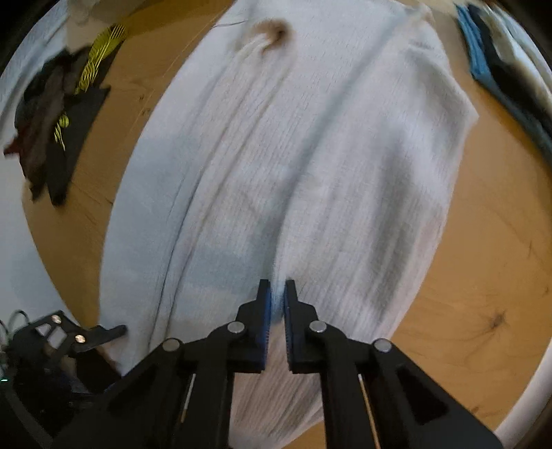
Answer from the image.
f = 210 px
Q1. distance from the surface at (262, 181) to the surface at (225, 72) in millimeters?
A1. Close to 106 millimetres.

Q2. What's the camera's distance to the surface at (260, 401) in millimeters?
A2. Estimated at 128 millimetres.

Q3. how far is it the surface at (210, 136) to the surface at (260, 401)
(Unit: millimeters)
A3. Straight line: 207 millimetres.

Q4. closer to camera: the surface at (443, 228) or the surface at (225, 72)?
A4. The surface at (443, 228), it seems.

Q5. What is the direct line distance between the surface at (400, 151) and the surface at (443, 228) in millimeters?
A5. It comes to 64 millimetres.

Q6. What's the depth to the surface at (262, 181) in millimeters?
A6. Its depth is about 133 millimetres.

